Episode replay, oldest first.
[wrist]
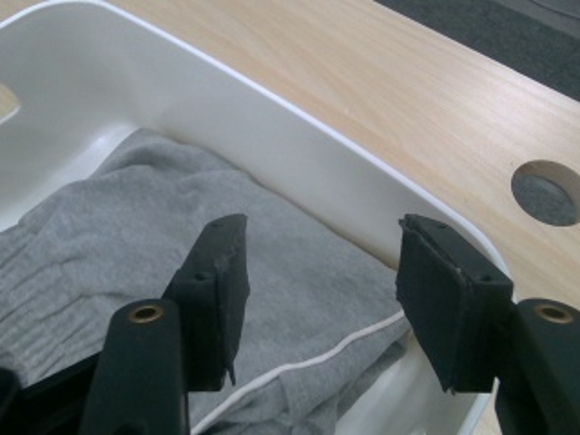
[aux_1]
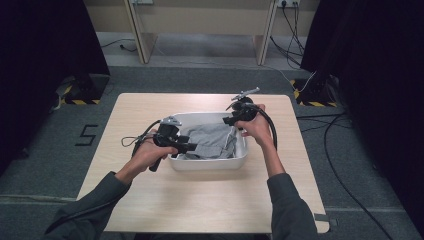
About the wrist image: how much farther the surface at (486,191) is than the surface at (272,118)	2.9 inches
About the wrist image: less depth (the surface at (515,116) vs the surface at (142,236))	the surface at (142,236)
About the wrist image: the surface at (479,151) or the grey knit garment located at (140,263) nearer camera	the grey knit garment located at (140,263)
